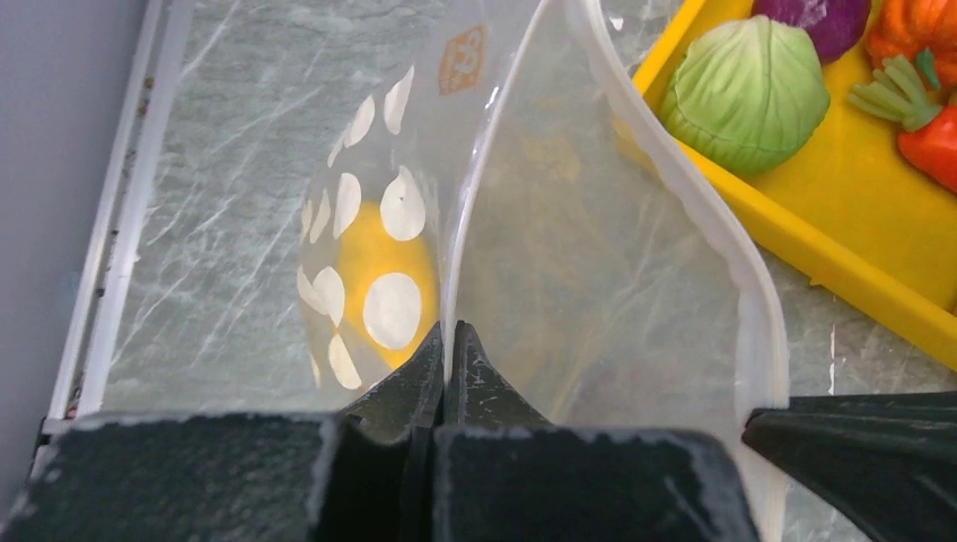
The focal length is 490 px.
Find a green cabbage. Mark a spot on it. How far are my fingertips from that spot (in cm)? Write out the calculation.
Where the fingertips would meet: at (457, 331), depth ≈ 14.9 cm
Green cabbage: at (749, 96), depth ≈ 28.4 cm
Forward = object depth - fingertip depth = 28.4 - 14.9 = 13.5 cm
Right of the fingertips ≈ 16.7 cm
Down from the fingertips ≈ -12.2 cm
Straight-line distance = √(forward² + right² + down²) = √(13.5² + 16.7² + (-12.2)²) = 24.7 cm
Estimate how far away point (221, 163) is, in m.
0.350
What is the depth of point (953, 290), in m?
0.356
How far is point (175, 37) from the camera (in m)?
0.368
